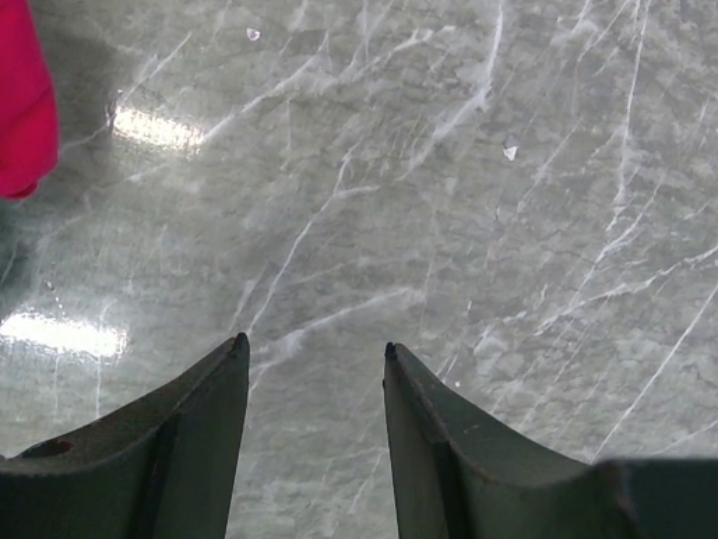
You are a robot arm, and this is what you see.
[request] Along the viewing direction, how far away is the surface at (531, 263)?
[reply] Roughly 15.0 inches
[request] Estimate the camera's range to the surface at (27, 395).
[reply] Roughly 11.8 inches
[request] From this vantage point, how far off is the surface at (484, 217)?
[reply] Roughly 14.4 inches
[request] Looking at this photo, what's the depth of the surface at (144, 381)?
[reply] Roughly 12.5 inches
[request] Depth to the surface at (352, 337), please.
[reply] Roughly 13.8 inches
[request] Let me know the depth of the surface at (273, 489).
[reply] Roughly 13.8 inches
